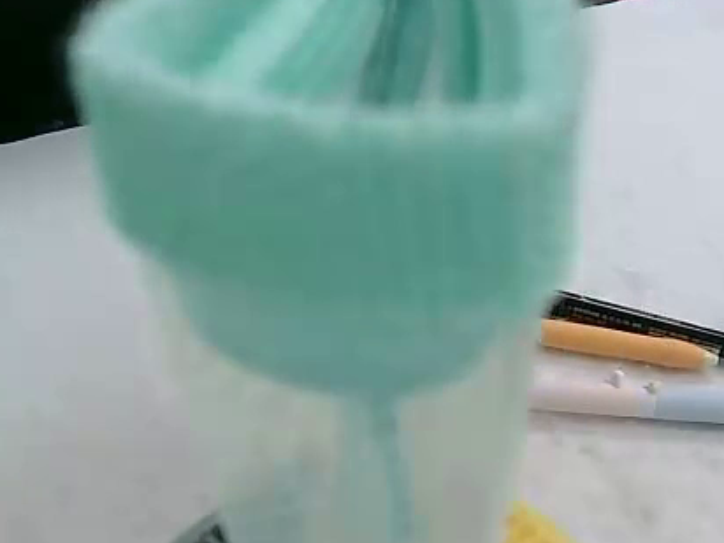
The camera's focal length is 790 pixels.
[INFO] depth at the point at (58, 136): 45 cm
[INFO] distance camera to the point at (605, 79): 48 cm
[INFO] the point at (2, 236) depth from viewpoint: 39 cm
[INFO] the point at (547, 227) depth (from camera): 35 cm
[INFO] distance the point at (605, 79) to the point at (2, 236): 34 cm
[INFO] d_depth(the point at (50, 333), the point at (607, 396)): 5 cm
